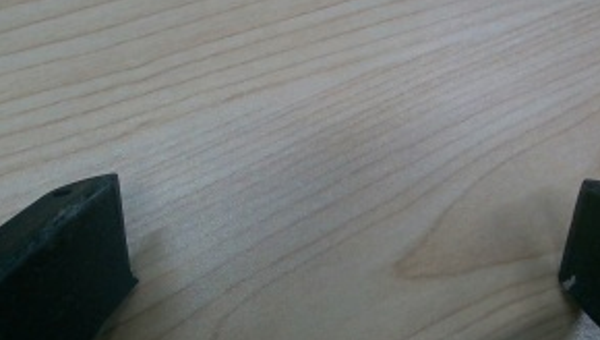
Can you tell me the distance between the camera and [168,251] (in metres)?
0.098

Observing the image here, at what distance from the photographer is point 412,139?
11.0 centimetres

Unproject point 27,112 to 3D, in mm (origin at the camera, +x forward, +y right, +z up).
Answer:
(113, -69, 14)

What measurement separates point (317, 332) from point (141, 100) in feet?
0.234

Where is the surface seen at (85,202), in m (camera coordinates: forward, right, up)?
(0.075, -0.036, -0.005)

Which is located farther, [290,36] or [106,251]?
[290,36]

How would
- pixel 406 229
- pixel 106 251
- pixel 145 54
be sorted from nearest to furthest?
1. pixel 106 251
2. pixel 406 229
3. pixel 145 54

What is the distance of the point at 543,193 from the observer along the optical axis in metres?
0.104

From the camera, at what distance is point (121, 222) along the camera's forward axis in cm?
8.3

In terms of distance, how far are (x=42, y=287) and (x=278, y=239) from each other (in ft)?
0.157

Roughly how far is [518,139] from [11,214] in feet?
0.398

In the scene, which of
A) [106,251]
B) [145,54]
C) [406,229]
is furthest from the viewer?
[145,54]

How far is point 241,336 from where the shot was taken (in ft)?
0.299

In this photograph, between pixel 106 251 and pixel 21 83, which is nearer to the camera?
pixel 106 251

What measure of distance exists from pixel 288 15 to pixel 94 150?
0.209 ft

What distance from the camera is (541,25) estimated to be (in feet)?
0.416

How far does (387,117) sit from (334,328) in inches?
2.08

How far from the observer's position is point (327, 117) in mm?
113

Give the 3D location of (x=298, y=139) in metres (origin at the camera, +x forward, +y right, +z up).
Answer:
(0.110, 0.000, 0.007)

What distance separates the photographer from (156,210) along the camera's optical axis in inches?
4.03

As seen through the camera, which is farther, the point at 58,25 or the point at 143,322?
the point at 58,25

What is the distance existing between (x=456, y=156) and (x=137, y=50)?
88mm

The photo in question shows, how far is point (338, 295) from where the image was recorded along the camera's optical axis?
95 millimetres
